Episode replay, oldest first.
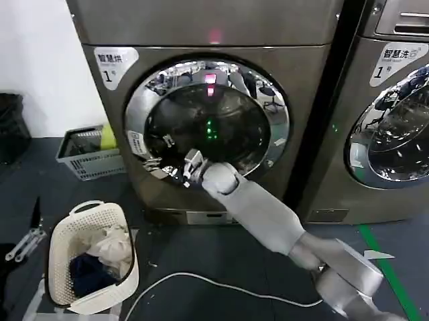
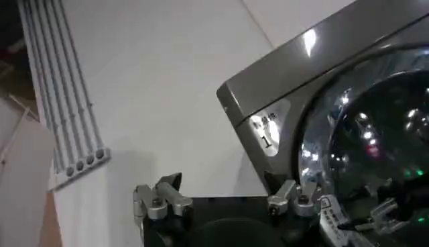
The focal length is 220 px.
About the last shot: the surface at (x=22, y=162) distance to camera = 1.02 m
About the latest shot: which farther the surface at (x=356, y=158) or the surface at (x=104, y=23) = the surface at (x=104, y=23)
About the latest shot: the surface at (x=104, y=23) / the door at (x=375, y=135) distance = 2.24 m
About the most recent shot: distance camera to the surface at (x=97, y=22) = 2.05 m
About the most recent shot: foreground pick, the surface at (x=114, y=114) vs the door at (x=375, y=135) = the door at (x=375, y=135)
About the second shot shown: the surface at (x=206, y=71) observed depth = 1.53 m
